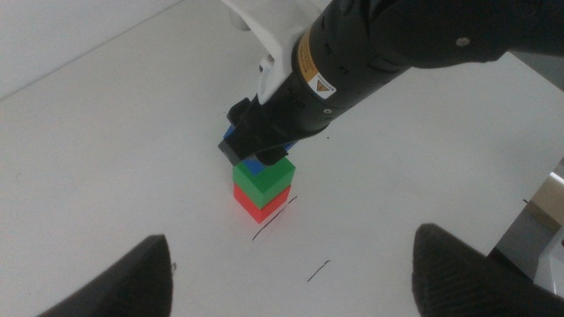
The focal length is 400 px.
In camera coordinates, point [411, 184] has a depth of 56.2 centimeters.
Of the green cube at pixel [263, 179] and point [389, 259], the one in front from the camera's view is the green cube at pixel [263, 179].
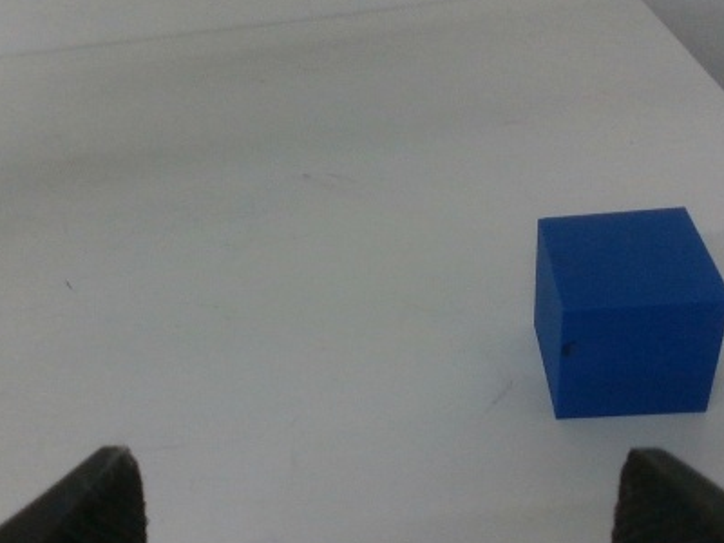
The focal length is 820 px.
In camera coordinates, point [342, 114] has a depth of 48.6 centimeters.
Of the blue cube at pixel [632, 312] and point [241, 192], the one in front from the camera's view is the blue cube at pixel [632, 312].
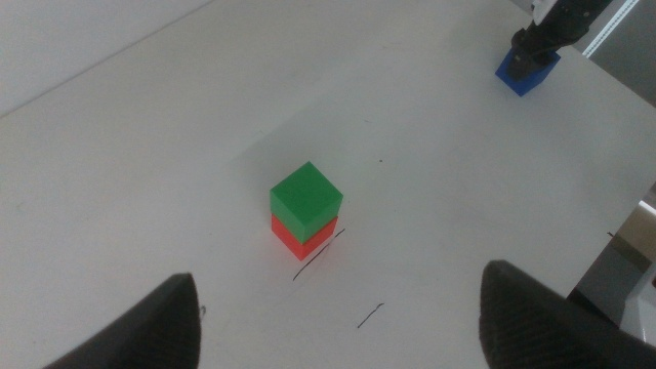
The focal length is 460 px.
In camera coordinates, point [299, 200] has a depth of 41.6 centimeters.
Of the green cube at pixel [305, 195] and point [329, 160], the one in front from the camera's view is the green cube at pixel [305, 195].
